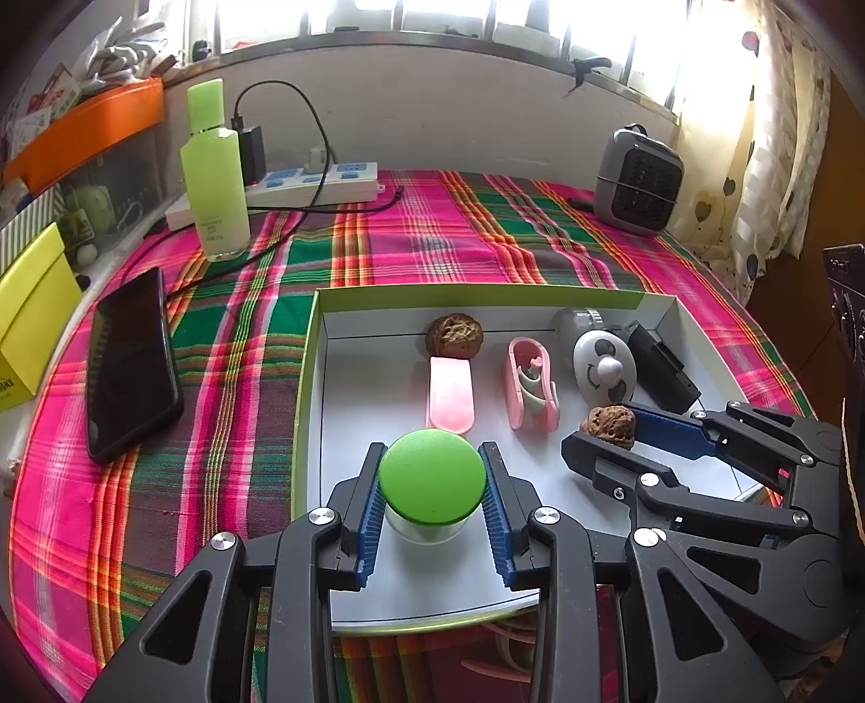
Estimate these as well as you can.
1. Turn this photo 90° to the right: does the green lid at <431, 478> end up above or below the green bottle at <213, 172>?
Below.
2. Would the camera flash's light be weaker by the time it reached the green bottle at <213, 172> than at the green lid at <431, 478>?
Yes.
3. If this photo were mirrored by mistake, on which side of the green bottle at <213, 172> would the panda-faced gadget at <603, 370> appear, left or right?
Left.
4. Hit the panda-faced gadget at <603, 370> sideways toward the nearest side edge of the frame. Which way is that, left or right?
Right.
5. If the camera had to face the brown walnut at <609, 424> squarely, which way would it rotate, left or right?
Right.
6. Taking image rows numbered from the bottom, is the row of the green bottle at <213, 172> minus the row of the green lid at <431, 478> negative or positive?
Positive.
